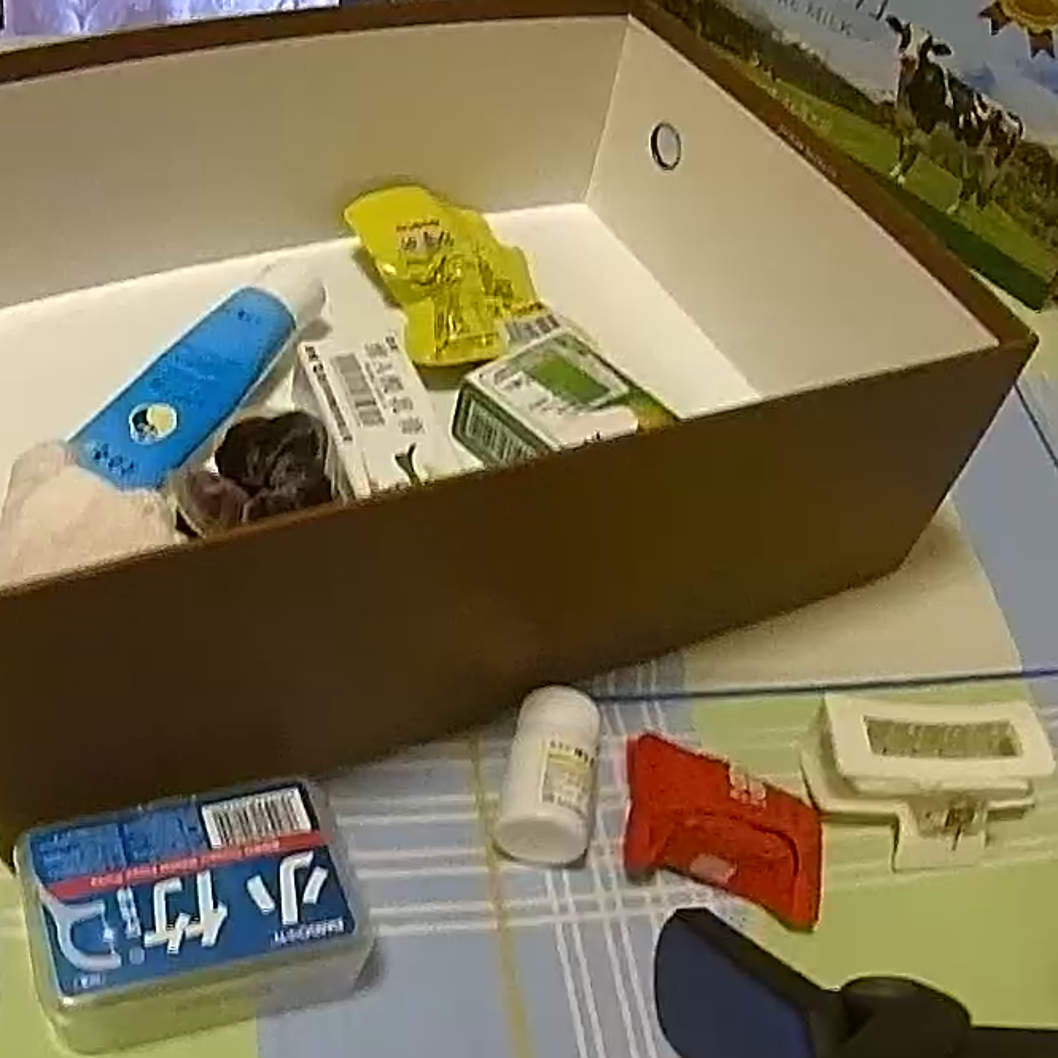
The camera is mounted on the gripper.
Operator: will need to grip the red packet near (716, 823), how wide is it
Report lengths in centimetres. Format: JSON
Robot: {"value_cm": 3.3}
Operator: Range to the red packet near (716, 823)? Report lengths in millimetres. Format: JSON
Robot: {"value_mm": 319}
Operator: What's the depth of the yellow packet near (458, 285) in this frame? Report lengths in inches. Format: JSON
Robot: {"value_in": 17.7}
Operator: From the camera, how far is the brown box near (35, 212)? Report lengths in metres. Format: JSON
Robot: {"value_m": 0.408}
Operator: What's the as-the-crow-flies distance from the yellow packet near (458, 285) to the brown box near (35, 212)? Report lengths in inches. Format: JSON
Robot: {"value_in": 6.5}
